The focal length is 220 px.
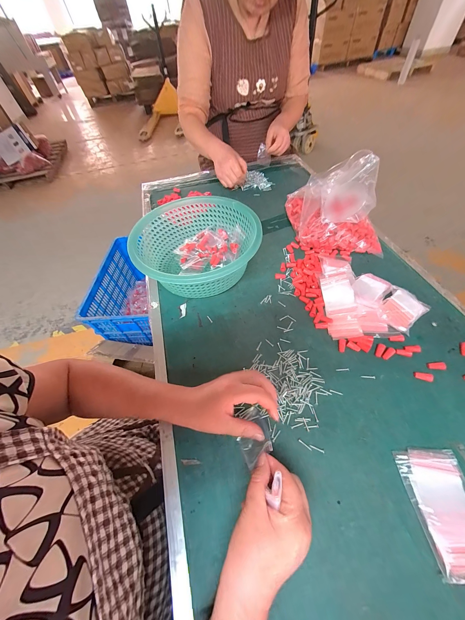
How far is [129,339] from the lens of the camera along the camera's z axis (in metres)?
1.204

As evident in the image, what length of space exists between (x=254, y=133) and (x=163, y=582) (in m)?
1.248

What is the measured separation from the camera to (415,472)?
286mm

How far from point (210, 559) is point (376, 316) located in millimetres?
432

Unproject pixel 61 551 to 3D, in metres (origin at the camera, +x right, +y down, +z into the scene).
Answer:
(-0.128, 0.180, 0.168)

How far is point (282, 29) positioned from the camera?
2.415ft

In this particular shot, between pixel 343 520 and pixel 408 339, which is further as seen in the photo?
pixel 408 339

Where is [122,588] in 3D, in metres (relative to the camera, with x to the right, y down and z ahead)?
(-0.096, 0.243, 0.196)

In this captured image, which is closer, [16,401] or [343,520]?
[16,401]

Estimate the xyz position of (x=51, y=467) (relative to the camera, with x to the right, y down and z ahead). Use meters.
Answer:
(-0.161, 0.140, 0.200)

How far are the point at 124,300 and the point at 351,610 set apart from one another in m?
1.538

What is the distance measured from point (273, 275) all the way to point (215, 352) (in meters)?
0.228

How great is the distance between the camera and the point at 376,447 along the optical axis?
312mm

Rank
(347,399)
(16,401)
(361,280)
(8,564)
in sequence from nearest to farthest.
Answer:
(8,564) → (16,401) → (347,399) → (361,280)

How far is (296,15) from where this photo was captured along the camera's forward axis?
72.3cm

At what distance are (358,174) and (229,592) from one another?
2.383 ft

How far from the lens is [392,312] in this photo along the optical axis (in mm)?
409

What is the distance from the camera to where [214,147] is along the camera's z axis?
2.310 feet

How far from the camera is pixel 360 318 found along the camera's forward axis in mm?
418

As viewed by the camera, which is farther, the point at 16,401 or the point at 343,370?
the point at 343,370

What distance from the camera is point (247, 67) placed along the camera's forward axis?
0.761 meters

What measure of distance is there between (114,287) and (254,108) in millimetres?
1153

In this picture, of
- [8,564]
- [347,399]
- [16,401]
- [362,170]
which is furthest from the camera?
[362,170]
